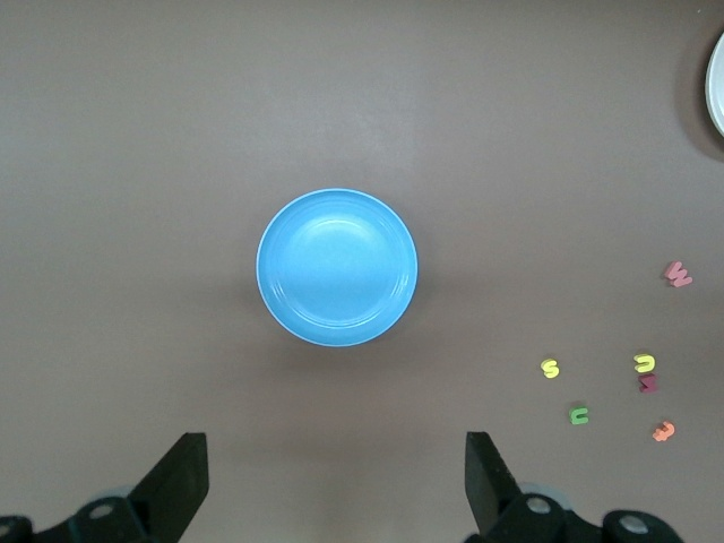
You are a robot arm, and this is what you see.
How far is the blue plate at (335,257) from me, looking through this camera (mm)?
About 558mm
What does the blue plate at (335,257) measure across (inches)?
About 7.8in
